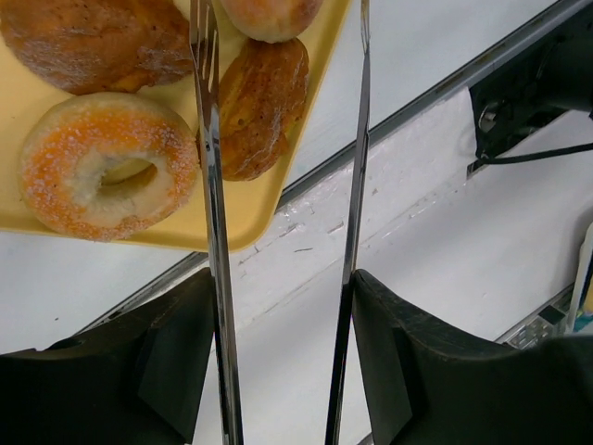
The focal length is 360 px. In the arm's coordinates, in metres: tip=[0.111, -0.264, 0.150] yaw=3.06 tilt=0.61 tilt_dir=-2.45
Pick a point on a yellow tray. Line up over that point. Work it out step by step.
Yellow tray: pixel (25, 96)
Spot straight below the gripper: (205, 171)
Offset right in the image ≈ -0.090 m
Offset up in the image ≈ 0.059 m
Image right, in the arm's axes = (cos(yaw), sin(yaw)) = (cos(3.06), sin(3.06)) = (-0.997, 0.082)
Image up, in the arm's axes = (-sin(yaw), cos(yaw)) = (-0.082, -0.997)
Move = offset right · image right + offset up · image up = -0.090 · (-0.997, 0.082) + 0.059 · (-0.082, -0.997) = (0.085, -0.066) m
New position = tip + move = (0.111, -0.264) + (0.085, -0.066) = (0.196, -0.330) m
Length of the move = √(0.085² + (-0.066)²) = 0.108 m
Lined up to begin with (within 0.02 m)? 0.108 ≥ 0.02, so no
